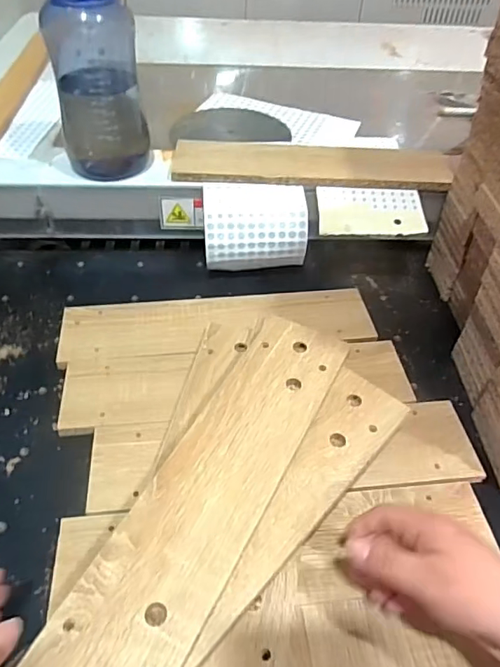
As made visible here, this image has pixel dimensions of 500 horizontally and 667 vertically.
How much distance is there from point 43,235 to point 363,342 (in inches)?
17.90

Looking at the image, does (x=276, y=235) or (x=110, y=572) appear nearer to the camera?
(x=110, y=572)

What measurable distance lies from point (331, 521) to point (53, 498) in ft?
0.827

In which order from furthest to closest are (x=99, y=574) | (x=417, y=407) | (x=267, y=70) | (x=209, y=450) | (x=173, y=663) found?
(x=267, y=70) → (x=417, y=407) → (x=209, y=450) → (x=99, y=574) → (x=173, y=663)

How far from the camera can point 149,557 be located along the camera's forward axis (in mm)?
364

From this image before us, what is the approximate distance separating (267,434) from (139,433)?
0.142m

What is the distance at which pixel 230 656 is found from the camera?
0.354 meters

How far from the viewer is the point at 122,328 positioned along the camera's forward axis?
23.82 inches

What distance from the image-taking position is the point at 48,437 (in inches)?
20.12

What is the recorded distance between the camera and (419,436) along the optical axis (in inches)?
20.46

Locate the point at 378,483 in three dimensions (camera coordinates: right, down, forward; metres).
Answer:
(0.122, 0.143, 0.482)

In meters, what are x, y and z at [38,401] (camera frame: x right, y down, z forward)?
(-0.227, 0.073, 0.542)

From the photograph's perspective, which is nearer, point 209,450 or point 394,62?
point 209,450

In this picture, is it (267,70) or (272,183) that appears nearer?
(272,183)

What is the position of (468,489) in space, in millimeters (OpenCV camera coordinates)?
(207, 148, 480)

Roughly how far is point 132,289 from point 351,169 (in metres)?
0.336

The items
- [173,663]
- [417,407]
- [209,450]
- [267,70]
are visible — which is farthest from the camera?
[267,70]

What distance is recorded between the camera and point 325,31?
1.092 metres

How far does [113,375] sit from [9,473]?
13.9cm

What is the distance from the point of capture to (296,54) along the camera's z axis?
975 mm

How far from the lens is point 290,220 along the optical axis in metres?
0.638

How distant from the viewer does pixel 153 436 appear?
0.503 m

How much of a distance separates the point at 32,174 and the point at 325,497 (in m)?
0.537
